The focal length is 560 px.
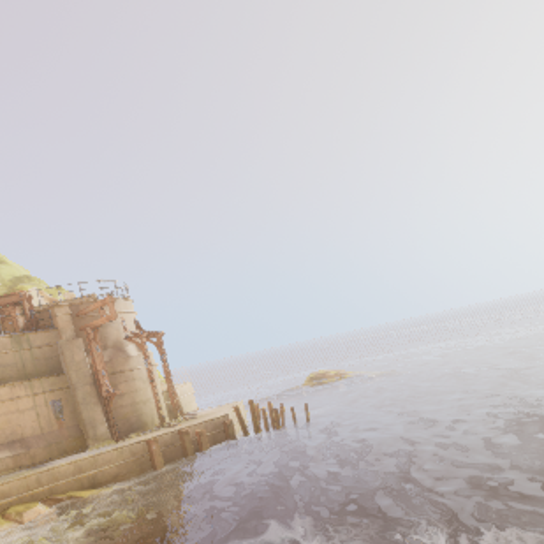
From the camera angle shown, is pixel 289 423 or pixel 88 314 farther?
pixel 289 423

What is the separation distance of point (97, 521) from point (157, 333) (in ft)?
40.8

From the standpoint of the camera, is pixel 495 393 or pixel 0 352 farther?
pixel 495 393

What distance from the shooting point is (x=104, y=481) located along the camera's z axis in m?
24.0

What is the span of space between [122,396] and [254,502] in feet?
37.1

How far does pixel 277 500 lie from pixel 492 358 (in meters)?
37.2

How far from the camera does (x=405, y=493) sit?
1638 cm

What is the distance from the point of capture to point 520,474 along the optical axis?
51.5 ft

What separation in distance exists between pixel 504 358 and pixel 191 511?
3649cm

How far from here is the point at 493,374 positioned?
129 feet

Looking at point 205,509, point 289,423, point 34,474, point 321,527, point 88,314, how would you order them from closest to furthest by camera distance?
point 321,527, point 205,509, point 34,474, point 88,314, point 289,423

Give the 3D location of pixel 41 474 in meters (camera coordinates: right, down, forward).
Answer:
(-9.31, 8.33, 22.56)

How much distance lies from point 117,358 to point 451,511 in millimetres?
19322

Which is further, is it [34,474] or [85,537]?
[34,474]

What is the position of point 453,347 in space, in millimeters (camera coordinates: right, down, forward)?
(24614, 10524, 73839)

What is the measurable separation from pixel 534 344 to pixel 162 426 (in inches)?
1625

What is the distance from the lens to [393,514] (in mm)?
14731

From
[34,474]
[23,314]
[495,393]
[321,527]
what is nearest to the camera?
[321,527]

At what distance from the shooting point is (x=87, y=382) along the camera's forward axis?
27.3 metres

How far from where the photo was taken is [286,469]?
2357 cm

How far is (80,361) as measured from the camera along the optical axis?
90.1ft

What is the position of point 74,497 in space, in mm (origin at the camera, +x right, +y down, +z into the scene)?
(-8081, 9354, 22562)

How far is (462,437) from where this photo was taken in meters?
22.1
